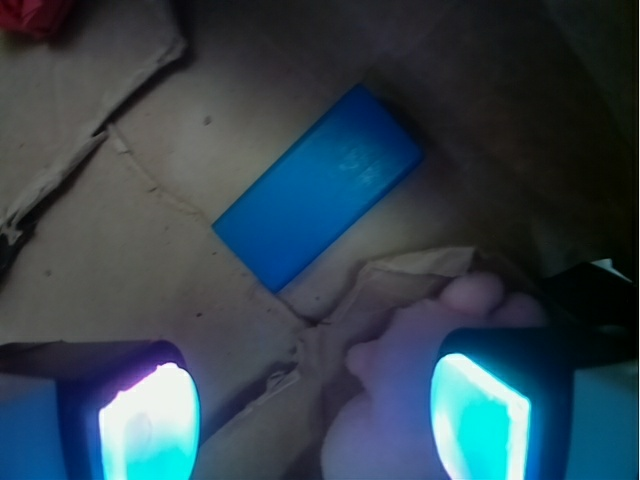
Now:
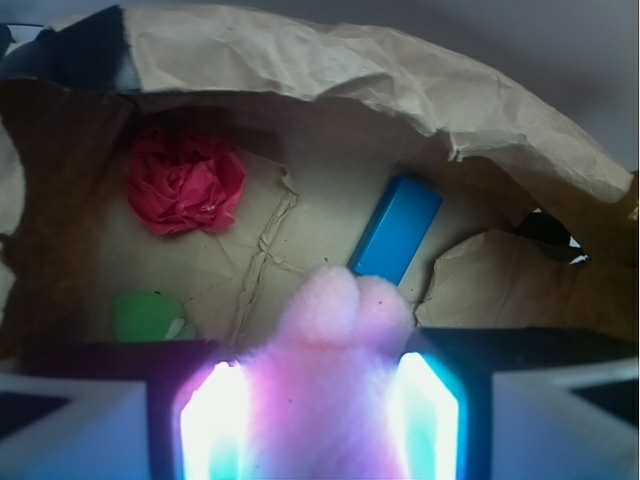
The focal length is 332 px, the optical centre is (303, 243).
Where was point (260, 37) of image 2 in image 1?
out of view
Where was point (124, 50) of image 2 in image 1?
out of view
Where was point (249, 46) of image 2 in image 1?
out of view
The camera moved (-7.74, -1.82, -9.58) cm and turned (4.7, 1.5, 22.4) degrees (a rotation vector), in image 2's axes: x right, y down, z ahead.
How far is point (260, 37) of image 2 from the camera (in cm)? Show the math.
In image 1: out of view, so can't triangulate
Depth by eye ≈ 9.9 cm
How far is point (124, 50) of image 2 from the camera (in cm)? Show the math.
In image 1: out of view, so can't triangulate
Depth by eye ≈ 9.6 cm
